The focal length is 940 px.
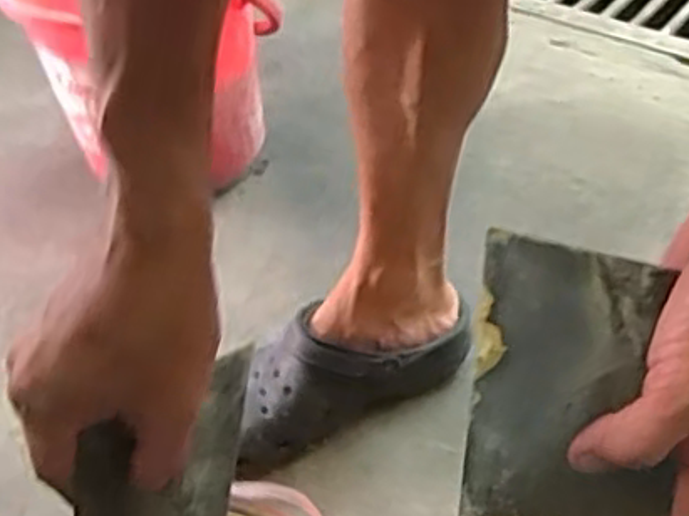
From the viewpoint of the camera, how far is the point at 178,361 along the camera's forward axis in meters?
0.401

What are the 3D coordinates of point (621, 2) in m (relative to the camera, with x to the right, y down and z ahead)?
(0.413, -0.370, 1.415)

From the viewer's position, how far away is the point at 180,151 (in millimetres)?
393

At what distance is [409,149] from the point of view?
691 millimetres

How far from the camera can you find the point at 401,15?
2.014 feet

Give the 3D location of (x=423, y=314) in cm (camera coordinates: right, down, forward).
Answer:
(7.0, 5.0, 80.7)

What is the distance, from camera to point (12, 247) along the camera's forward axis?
1026 mm

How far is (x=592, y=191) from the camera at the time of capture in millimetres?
1028

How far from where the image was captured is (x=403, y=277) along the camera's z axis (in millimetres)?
772

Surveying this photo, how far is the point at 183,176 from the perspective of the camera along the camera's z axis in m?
0.395

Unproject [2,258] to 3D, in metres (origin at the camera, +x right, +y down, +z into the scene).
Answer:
(-0.343, 0.007, 1.013)

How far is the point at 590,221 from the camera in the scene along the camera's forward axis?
991 millimetres
